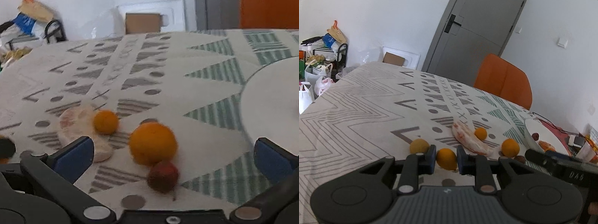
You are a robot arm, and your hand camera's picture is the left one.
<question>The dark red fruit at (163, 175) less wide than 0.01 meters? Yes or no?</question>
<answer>no</answer>
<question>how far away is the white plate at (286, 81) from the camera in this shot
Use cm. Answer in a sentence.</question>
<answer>The depth of the white plate at (286, 81) is 24.7 centimeters.</answer>
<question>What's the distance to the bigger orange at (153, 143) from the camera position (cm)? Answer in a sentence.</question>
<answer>The camera sees the bigger orange at (153, 143) at a depth of 19.3 centimeters.</answer>
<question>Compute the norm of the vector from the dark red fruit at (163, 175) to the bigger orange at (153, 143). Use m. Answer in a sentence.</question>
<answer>The estimated distance from the bigger orange at (153, 143) to the dark red fruit at (163, 175) is 0.029 meters.</answer>
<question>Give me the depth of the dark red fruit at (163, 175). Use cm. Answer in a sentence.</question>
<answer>The dark red fruit at (163, 175) has a depth from the camera of 17.4 centimeters.</answer>
